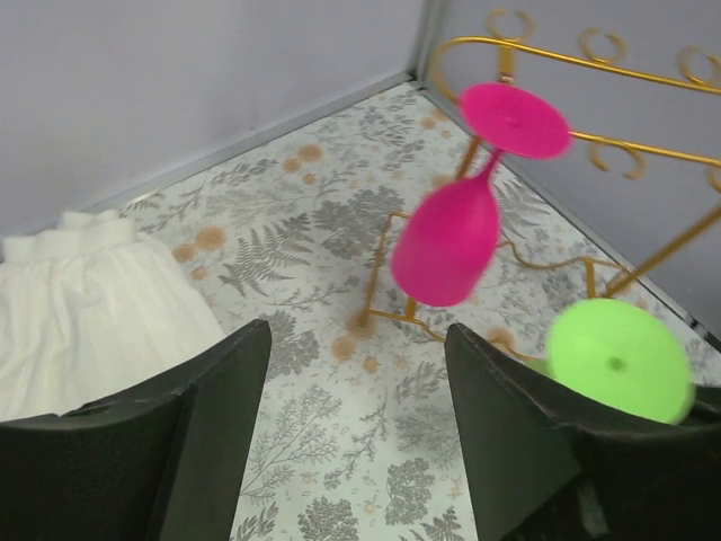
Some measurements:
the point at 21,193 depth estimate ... 0.538 meters
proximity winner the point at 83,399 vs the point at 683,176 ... The point at 83,399
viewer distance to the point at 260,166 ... 0.675 meters
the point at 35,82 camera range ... 0.460 meters
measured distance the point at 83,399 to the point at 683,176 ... 0.777 meters
